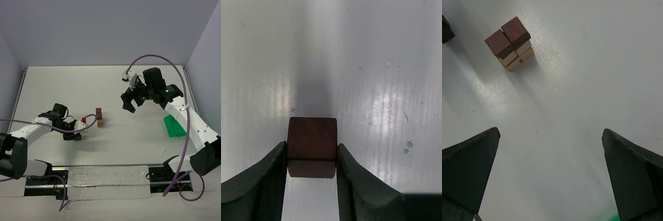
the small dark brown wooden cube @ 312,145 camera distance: 143 mm
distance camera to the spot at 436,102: 167 mm
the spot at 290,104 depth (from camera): 166 mm
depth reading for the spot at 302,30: 158 mm
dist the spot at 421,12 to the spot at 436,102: 59 mm
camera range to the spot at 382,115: 168 mm
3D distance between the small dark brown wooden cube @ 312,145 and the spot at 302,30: 74 mm
